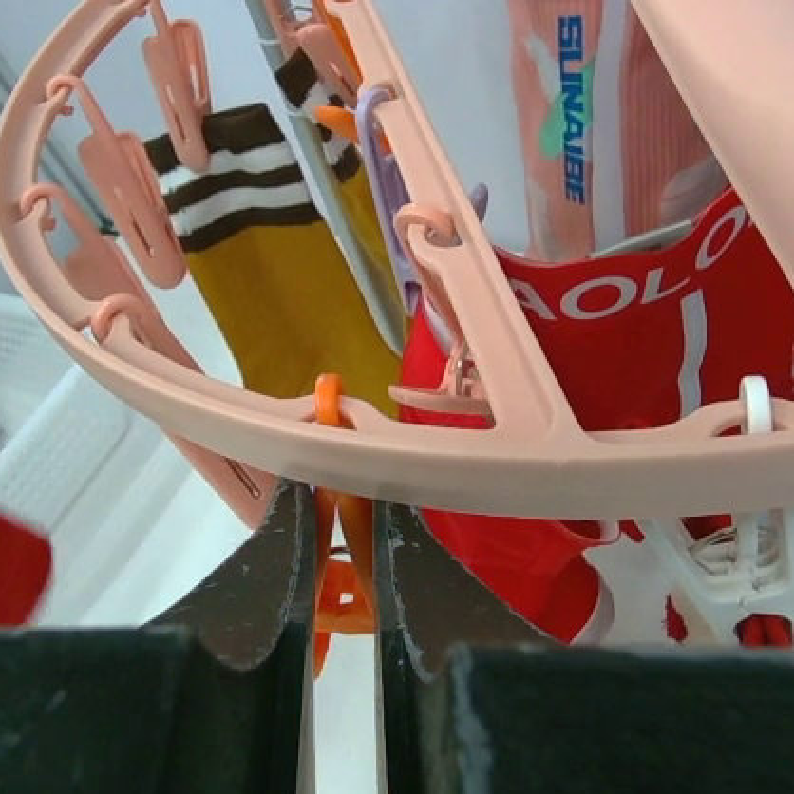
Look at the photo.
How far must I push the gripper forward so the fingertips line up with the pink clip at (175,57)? In the gripper's forward direction, the gap from the tips to the pink clip at (175,57) measures 0.195 meters.
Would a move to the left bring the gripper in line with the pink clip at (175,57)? Yes.
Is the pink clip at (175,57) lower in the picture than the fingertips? No.
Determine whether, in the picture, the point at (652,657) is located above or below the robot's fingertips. In the picture, the point at (652,657) is below the robot's fingertips.
